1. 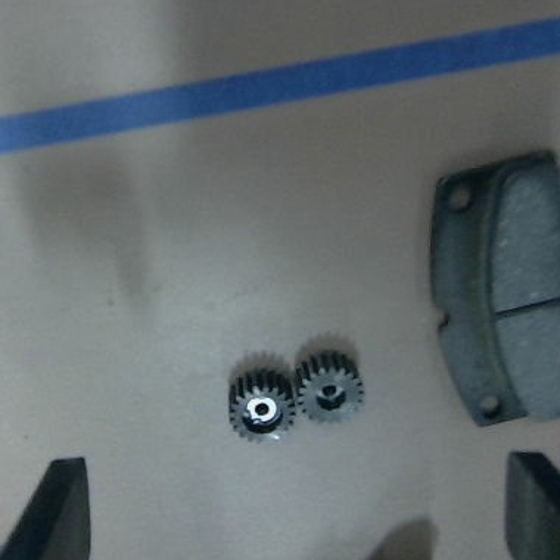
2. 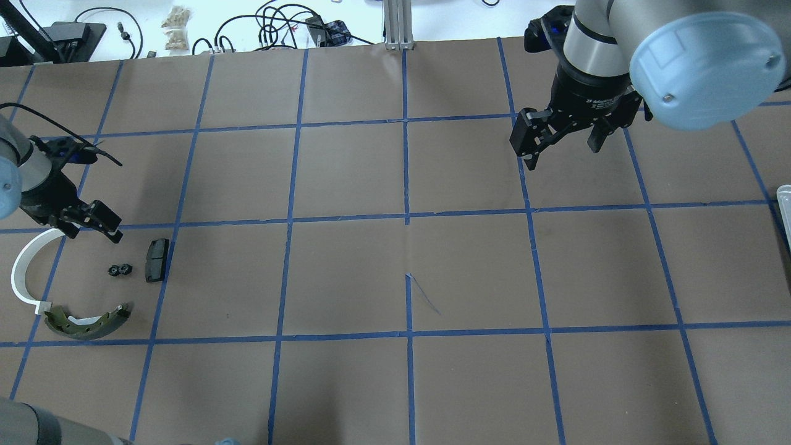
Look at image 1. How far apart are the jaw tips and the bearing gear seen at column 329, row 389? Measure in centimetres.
About 6.5 centimeters.
